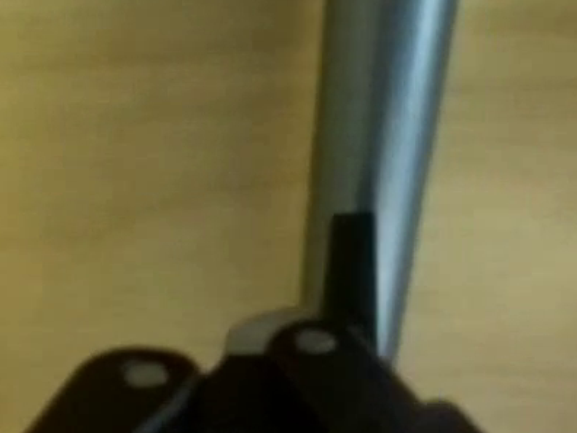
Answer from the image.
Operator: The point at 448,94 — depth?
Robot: I'd estimate 19.6 centimetres.
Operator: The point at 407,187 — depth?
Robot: I'd estimate 17.0 centimetres.
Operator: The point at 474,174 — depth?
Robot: I'd estimate 20.6 centimetres.
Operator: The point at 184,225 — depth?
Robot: I'd estimate 21.0 centimetres.
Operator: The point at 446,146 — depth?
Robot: I'd estimate 20.3 centimetres.
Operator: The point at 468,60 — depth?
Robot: I'd estimate 19.3 centimetres.
